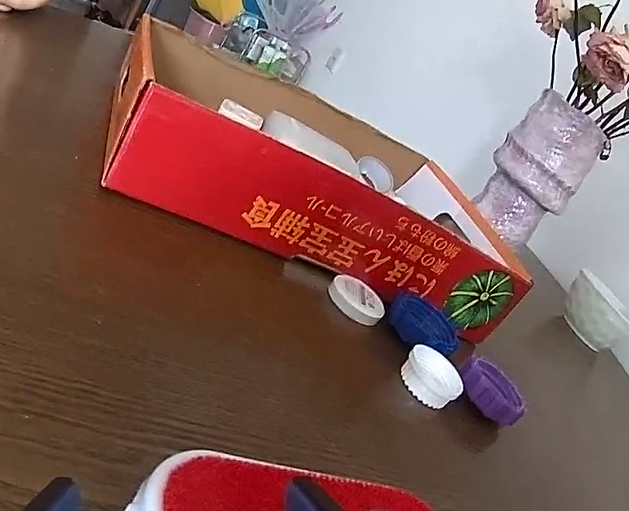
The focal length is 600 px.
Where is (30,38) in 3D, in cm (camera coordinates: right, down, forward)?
(-25.5, -21.5, 49.5)

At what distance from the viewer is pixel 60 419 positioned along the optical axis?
186mm

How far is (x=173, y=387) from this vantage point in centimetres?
23.3

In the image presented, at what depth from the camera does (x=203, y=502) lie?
0.156 m

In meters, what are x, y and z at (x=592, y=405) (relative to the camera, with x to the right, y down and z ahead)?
(0.297, 0.142, 0.565)

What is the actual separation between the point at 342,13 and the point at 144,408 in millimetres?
2198

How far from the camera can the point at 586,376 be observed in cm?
63.1

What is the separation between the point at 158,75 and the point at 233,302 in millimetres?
289

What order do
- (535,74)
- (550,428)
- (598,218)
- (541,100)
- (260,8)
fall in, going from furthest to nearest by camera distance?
1. (260,8)
2. (535,74)
3. (598,218)
4. (541,100)
5. (550,428)

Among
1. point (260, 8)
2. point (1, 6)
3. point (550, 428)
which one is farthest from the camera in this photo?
point (260, 8)

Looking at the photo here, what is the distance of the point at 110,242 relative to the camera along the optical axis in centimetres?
29.3

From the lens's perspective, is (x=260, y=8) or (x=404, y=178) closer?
(x=404, y=178)

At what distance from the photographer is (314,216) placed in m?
0.371

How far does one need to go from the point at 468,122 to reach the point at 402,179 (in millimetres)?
849

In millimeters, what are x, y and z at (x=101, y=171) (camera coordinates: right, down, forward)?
(-128, -54, 349)

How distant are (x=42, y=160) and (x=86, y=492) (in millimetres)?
220

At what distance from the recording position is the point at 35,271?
242 millimetres

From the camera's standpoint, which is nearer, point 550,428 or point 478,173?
point 550,428

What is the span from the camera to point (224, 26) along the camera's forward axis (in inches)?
96.70

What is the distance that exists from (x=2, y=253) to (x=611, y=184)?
984 millimetres

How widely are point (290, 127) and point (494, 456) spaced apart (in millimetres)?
314

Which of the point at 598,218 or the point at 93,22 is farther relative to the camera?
the point at 598,218

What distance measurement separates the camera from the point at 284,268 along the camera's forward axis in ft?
1.239
